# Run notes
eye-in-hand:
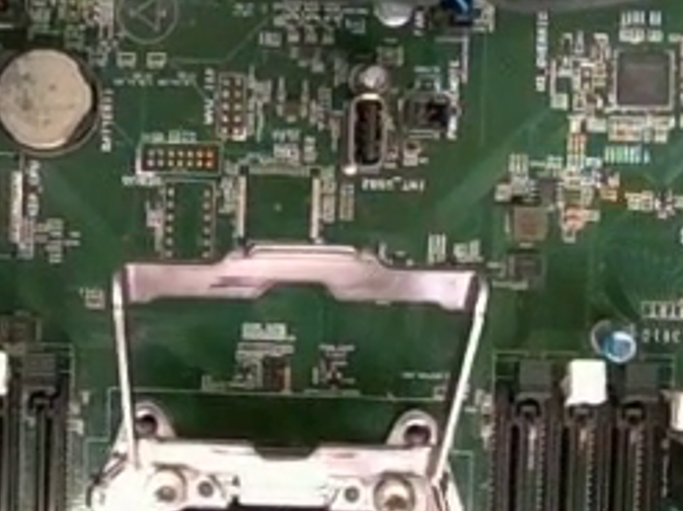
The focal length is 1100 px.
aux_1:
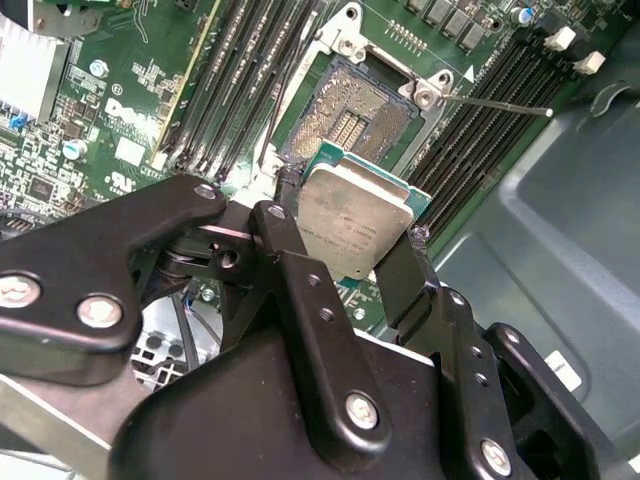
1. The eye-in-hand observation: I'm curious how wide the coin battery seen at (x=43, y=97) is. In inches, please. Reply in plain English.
0.8 inches
